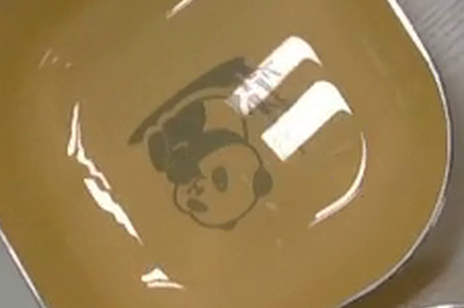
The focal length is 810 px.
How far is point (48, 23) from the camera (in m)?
0.27
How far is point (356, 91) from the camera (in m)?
0.26
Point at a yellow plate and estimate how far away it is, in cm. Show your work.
Pixel: (202, 118)
Edge pixels: (0, 230), (391, 0)
Size in pixels = sqrt((391 - 0)**2 + (230 - 0)**2) = 454 px
True size ~ 14.3 cm
Distance = focal length * true size / size in pixels = 810 * 14.3 / 454 = 25.5 cm
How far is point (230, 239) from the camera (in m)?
0.28
